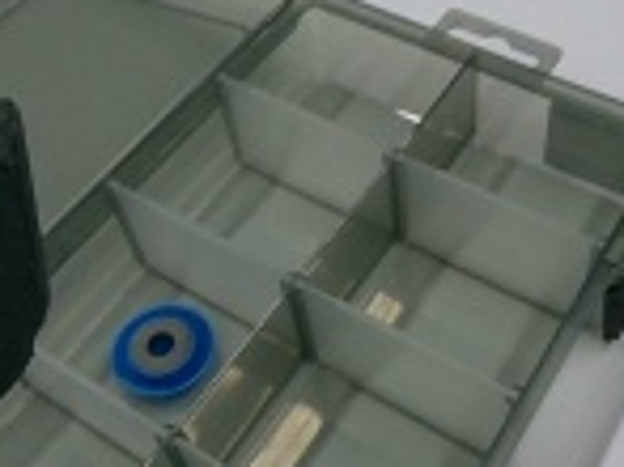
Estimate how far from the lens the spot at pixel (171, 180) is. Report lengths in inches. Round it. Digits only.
12

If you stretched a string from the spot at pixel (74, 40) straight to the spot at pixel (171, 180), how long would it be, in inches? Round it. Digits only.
3

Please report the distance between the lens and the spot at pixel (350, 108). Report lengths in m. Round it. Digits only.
0.32

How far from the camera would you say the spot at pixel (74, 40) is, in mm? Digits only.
354

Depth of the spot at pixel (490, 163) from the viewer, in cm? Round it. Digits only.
30

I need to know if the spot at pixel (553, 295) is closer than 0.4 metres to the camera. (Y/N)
Y

